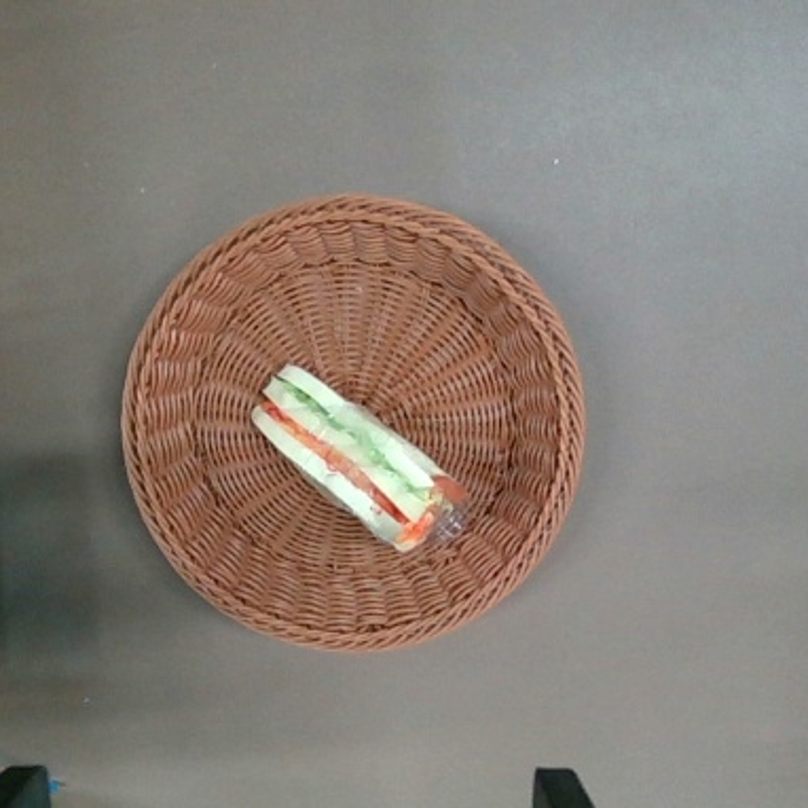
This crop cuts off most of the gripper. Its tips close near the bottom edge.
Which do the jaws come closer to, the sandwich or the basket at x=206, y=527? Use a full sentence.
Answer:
Given the sandwich and the basket, the closer one to the gripper is the sandwich.
